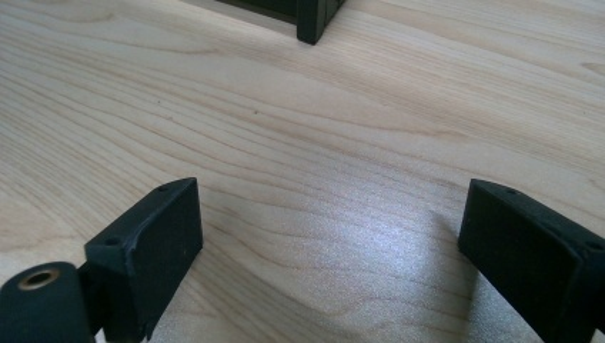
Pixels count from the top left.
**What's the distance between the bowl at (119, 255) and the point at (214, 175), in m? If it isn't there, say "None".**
None

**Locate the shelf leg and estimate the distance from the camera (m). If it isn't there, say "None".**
(314, 22), 0.091 meters

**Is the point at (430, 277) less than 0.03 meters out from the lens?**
no

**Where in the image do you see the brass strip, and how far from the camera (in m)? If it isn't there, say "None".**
None

